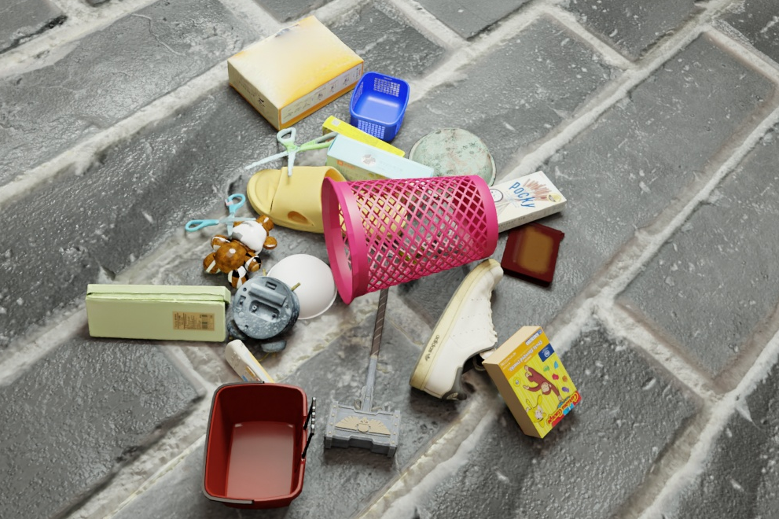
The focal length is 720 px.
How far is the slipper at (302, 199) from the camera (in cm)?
114.7
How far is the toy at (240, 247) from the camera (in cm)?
109.2
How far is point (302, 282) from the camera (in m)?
1.064
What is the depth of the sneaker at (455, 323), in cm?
105.5
